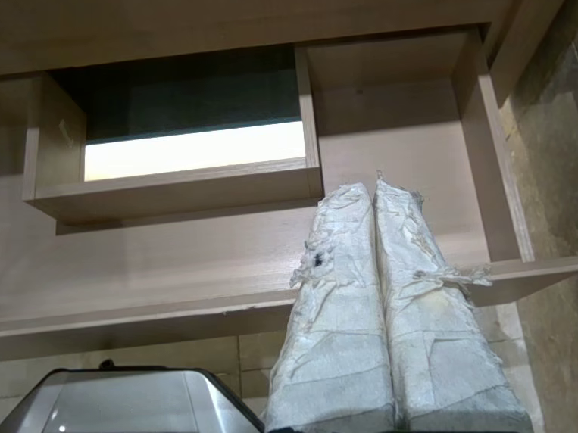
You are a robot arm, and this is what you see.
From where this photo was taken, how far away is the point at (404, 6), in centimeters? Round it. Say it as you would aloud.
Sixty-two centimetres
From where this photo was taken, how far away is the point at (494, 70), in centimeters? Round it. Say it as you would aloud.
Seventy-four centimetres
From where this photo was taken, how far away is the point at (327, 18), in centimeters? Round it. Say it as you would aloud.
Sixty-three centimetres
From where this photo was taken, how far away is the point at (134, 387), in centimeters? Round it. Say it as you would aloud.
Seventy-one centimetres
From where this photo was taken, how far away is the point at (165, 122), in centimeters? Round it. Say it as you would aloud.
Eighty-nine centimetres
